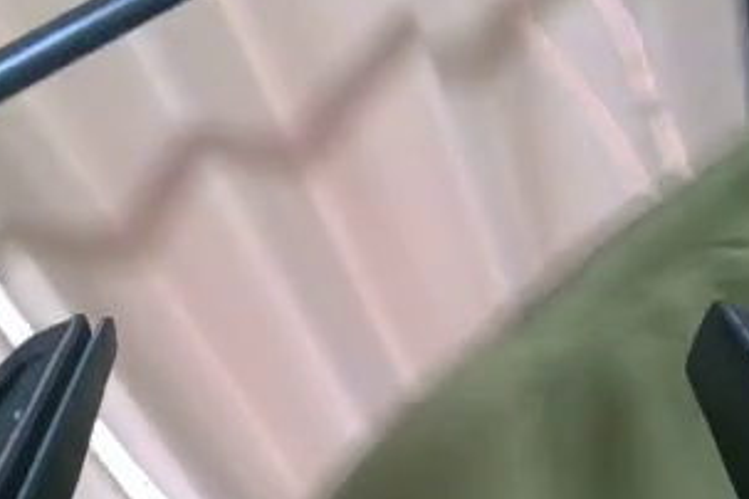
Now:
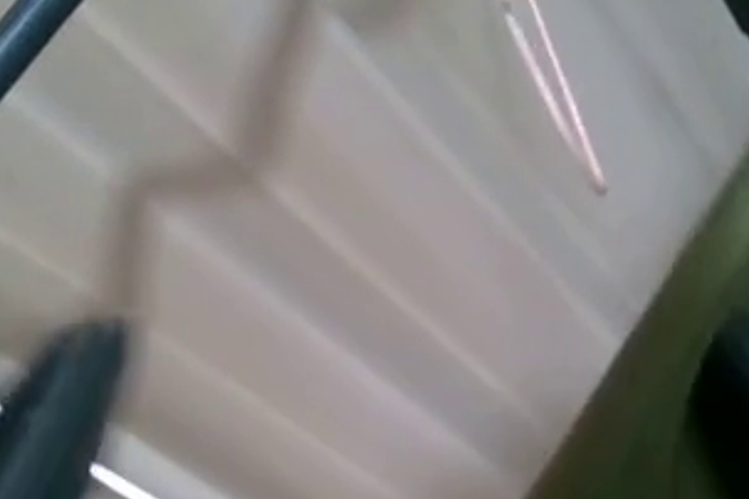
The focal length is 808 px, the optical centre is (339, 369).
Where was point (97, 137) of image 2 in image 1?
[179, 82]
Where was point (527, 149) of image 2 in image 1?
[543, 236]
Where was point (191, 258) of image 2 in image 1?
[220, 221]
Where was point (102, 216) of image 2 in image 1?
[156, 154]
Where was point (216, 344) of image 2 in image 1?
[210, 306]
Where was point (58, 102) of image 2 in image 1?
[157, 37]
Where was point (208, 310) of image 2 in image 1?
[216, 273]
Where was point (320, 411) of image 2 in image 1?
[278, 400]
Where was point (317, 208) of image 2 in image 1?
[345, 219]
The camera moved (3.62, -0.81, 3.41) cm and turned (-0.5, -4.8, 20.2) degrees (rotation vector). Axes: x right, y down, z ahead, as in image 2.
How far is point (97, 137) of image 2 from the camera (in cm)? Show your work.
Match in image 1: (179, 82)
Lens distortion: small
Corrected for the turn = (179, 82) rotated by (0.5, 4.8, -20.2) degrees = (158, 140)
Shift in x = 158 - 97 = 61 px
Pixels from centre = 158 - 339 = -181 px
Depth = (focal length * move right - pixels from centre * move ahead) / shift = (808 * 3.62 - (-181) * 3.41) / 61 = (2924.96 - (-617.21)) / 61 = 3542.17 / 61 = 58.1 cm
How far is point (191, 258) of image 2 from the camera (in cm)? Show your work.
Match in image 1: (220, 221)
Lens distortion: small
Corrected for the turn = (220, 221) rotated by (0.5, 4.8, -20.2) degrees = (243, 254)
Shift in x = 243 - 191 = 52 px
Pixels from centre = 243 - 339 = -96 px
Depth = (focal length * move right - pixels from centre * move ahead) / shift = (808 * 3.62 - (-96) * 3.41) / 52 = (2924.96 - (-327.36)) / 52 = 3252.32 / 52 = 62.5 cm
